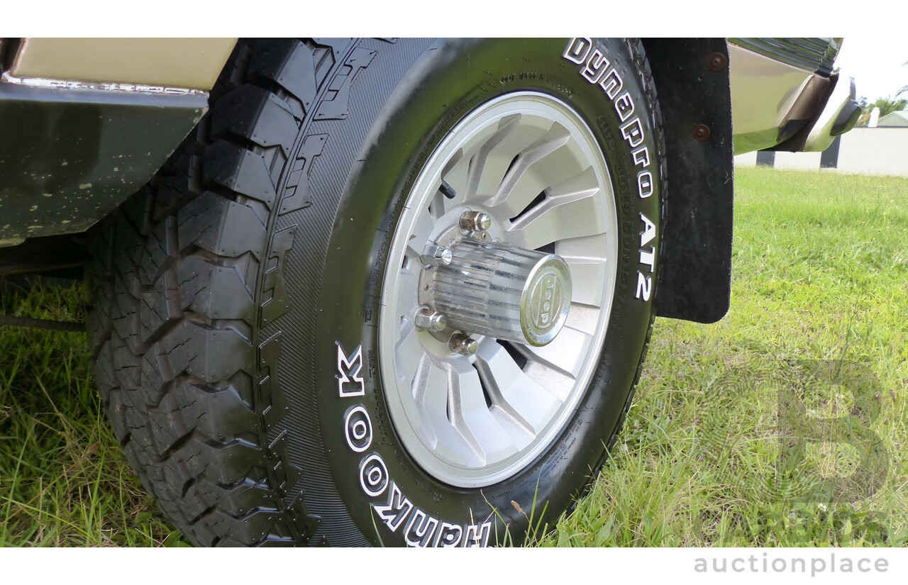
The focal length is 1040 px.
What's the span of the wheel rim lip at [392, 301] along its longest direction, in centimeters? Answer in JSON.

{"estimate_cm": 40.0}

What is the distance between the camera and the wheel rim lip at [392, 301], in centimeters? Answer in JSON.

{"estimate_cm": 99.1}

